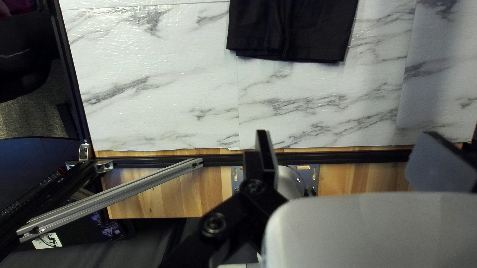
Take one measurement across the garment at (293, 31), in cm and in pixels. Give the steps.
Physical size: about 20.8 cm
Endpoints: (228, 31), (350, 31)
Apparent size = 350 - 228 = 122 px
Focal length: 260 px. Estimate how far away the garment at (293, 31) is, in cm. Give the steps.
Depth = focal length * physical size / apparent size = 260 * 20.8 / 122 = 44.3 cm
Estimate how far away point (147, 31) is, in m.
0.468
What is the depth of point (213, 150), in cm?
54.4
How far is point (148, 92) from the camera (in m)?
0.506
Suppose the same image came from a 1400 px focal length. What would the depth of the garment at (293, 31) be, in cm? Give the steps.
Depth = focal length * physical size / apparent size = 1400 * 20.8 / 122 = 238.7 cm
